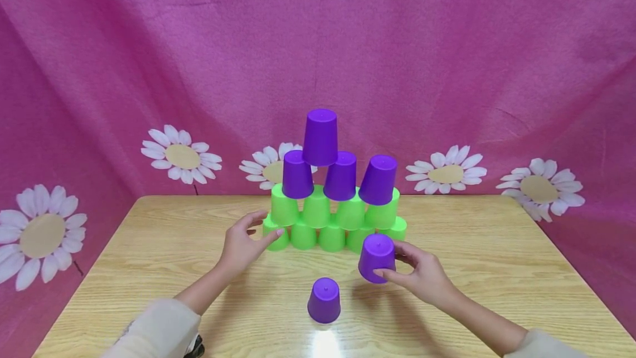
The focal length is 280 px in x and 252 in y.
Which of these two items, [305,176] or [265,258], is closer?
[305,176]

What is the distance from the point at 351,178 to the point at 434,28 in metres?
0.28

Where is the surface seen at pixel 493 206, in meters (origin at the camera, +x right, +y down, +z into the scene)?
(0.438, 0.077, 0.731)

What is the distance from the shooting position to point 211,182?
0.70 metres

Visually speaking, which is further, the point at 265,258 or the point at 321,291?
the point at 265,258

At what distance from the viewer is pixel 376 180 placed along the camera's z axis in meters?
0.47

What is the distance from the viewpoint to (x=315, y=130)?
1.379 feet

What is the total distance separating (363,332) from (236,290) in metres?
0.24

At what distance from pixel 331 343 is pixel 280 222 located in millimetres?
246

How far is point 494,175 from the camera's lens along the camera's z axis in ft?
2.29

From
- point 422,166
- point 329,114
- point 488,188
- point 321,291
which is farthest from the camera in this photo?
point 488,188

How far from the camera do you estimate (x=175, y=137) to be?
590mm

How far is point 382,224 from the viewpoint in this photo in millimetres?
562

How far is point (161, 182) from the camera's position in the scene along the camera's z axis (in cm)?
68.7

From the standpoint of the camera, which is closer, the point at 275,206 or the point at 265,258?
the point at 275,206

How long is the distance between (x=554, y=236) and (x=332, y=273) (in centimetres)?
49.3

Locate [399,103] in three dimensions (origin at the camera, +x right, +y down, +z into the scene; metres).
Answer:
(0.155, -0.159, 0.545)

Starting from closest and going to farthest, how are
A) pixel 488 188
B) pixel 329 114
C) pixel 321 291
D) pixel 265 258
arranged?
pixel 329 114, pixel 321 291, pixel 265 258, pixel 488 188

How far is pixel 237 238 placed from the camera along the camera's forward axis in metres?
0.42

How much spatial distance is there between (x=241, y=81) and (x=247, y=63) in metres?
0.04

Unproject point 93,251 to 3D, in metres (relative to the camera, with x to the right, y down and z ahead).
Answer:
(-0.465, 0.166, 0.548)

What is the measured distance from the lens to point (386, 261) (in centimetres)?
43.5

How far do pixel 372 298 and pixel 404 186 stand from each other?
33.0 centimetres
